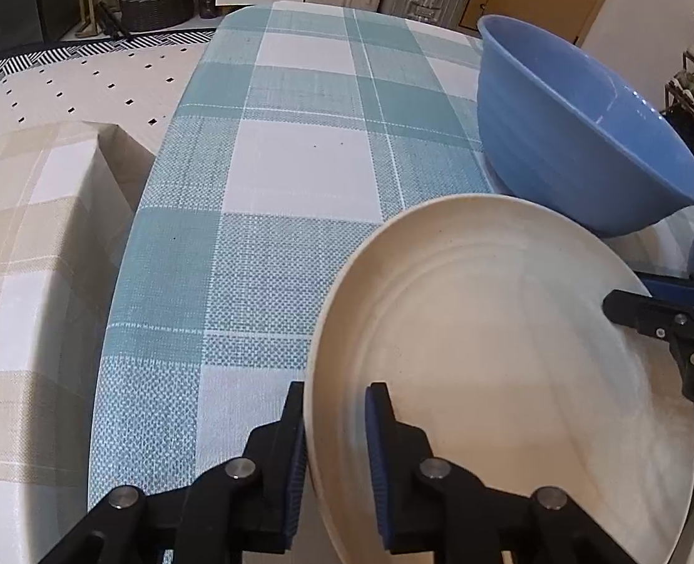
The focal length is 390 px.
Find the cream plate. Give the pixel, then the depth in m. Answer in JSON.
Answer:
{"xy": [480, 379], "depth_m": 0.150}

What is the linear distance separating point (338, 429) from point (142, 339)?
8.2 cm

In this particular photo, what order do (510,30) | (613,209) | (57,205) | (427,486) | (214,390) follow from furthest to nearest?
(57,205), (510,30), (613,209), (214,390), (427,486)

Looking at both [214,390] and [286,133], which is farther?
[286,133]

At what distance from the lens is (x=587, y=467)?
135mm

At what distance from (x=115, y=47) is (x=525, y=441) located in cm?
171.9

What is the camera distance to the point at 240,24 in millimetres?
304

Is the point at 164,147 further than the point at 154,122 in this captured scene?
No

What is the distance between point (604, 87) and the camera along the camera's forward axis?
22.6cm

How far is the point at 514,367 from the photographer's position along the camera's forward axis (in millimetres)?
156

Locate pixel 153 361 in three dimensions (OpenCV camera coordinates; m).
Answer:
(-0.073, 0.030, 0.129)

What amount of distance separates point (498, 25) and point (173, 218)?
22.9 cm

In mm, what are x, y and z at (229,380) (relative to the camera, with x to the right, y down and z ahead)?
(-43, 36, 133)

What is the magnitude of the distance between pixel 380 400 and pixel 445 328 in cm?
6.2

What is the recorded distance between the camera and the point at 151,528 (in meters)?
0.058

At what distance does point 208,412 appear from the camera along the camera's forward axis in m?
0.124

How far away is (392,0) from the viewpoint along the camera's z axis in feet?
4.218

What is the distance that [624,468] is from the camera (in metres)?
0.136

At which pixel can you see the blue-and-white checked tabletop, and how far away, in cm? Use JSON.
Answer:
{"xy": [286, 166], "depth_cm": 19.8}
